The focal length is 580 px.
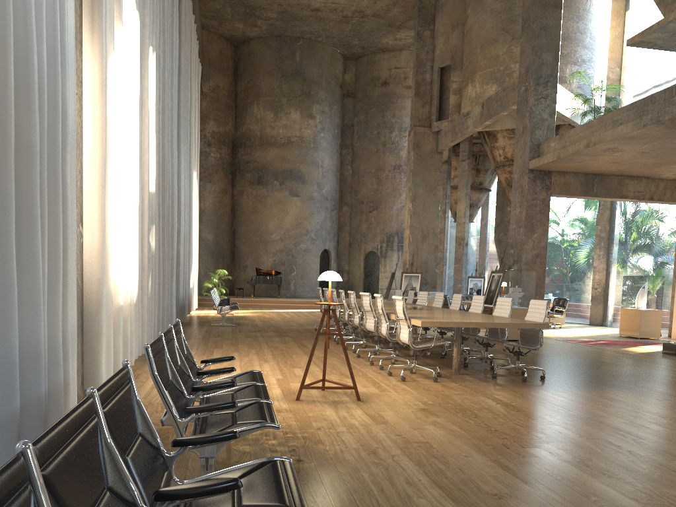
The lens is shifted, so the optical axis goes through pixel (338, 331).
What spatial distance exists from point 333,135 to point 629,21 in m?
21.6

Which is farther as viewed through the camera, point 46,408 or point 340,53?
point 340,53

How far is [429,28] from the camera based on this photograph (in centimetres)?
1956

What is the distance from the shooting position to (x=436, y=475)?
3.61 meters

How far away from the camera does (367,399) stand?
19.2 ft

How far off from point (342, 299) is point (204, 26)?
19.0m

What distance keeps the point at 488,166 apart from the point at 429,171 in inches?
121

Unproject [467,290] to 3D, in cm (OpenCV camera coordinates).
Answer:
(521, -165, 2332)

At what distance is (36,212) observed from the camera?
3427 mm

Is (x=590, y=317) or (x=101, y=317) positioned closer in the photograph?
(x=101, y=317)

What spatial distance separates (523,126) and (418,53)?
7855 mm

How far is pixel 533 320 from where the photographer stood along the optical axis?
7.57 m

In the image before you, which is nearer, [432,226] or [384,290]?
[432,226]

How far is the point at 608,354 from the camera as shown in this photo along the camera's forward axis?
10672mm

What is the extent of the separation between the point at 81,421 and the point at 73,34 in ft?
12.7

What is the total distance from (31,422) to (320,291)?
9852 mm

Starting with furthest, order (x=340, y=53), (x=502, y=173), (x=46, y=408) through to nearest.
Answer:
1. (x=340, y=53)
2. (x=502, y=173)
3. (x=46, y=408)

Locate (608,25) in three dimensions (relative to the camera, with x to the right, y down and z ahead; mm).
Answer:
(11767, -13343, 25254)

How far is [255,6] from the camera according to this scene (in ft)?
73.1

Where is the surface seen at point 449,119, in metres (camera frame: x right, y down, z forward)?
(3.70, -7.04, 19.18)

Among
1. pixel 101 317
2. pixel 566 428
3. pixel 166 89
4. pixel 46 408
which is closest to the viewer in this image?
pixel 46 408

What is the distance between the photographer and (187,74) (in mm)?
14702

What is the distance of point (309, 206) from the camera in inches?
1017
